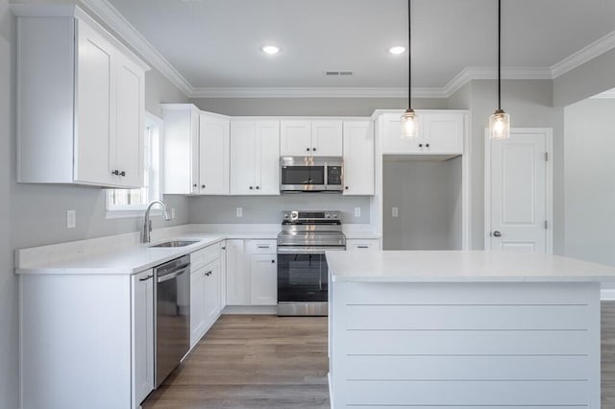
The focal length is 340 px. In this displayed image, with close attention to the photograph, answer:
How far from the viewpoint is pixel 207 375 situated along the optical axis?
2480 mm

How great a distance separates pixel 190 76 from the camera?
3930 millimetres

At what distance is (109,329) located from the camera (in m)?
1.84

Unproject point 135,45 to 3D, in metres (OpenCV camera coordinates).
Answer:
(-1.51, -1.39, 2.98)

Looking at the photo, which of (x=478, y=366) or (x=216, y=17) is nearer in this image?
(x=478, y=366)

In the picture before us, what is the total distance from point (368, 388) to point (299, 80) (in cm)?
333

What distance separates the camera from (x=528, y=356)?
182 cm

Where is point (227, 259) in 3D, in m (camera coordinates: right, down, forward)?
(-0.90, 0.62, 3.84)

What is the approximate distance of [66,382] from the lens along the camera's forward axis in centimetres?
183

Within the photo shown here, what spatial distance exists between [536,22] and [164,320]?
11.9ft

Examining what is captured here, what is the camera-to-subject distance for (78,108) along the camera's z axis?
6.09ft

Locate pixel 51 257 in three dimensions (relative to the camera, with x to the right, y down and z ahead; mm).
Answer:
(-1512, 315, 2012)

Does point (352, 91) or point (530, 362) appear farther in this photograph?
point (352, 91)

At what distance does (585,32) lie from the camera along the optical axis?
2.94 meters

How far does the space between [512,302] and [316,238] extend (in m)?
2.24

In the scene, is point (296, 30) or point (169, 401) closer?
point (169, 401)

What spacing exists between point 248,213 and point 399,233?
197 centimetres

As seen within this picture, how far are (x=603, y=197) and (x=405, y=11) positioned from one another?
3612mm

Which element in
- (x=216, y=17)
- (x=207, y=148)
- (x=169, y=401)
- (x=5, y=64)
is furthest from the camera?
(x=207, y=148)

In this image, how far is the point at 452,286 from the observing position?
1802 mm

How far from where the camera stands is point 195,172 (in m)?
3.81

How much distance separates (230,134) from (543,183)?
359 cm

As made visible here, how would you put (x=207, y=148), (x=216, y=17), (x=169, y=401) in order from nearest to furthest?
(x=169, y=401) → (x=216, y=17) → (x=207, y=148)
